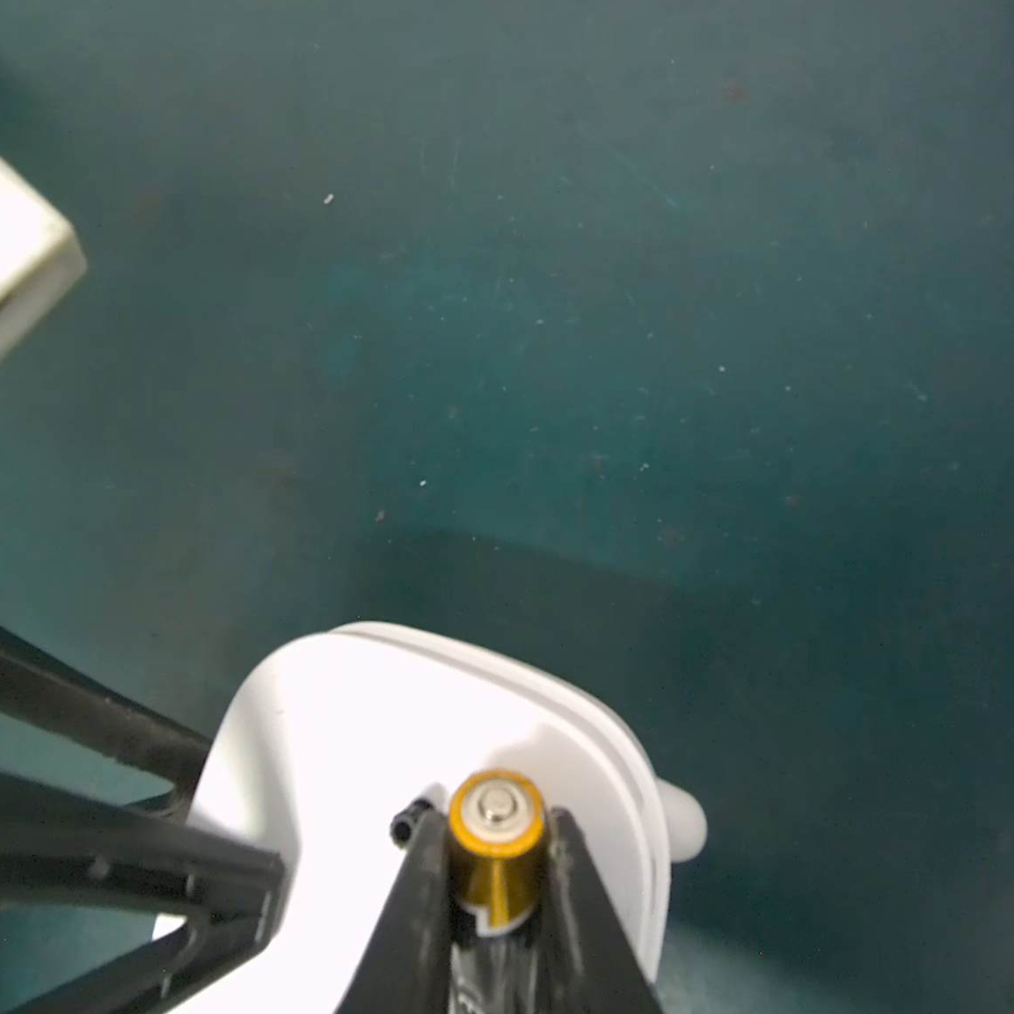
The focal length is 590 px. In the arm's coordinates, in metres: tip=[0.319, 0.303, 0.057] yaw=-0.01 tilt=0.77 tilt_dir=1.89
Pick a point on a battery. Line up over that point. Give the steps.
Battery: at (498, 845)
Where the gripper would land: (541, 802)
Gap right in the picture ≈ 0.009 m (as if seen from straight overhead; perspective puts the point's pixel left of the landing spot)
Gap up in the picture ≈ 0.006 m (as if seen from straight overhead; perspective puts the point's pixel below the landing spot)
Picture right, in the arm's axes = (cos(yaw), sin(yaw)) = (cos(-0.01), sin(-0.01)) = (1.000, -0.010)
Picture up, in the arm's axes = (-sin(yaw), cos(yaw)) = (0.010, 1.000)
Move = gap right × picture right + gap up × picture up = 0.009 × (1.000, -0.010) + 0.006 × (0.010, 1.000) = (0.009, 0.006) m
Target = tip + move = (0.319, 0.303) + (0.009, 0.006) = (0.328, 0.309) m
Distance to move = √(0.009² + 0.006²) = 0.011 m
Already lined up (within 0.02 m)? 0.011 < 0.02, so yes
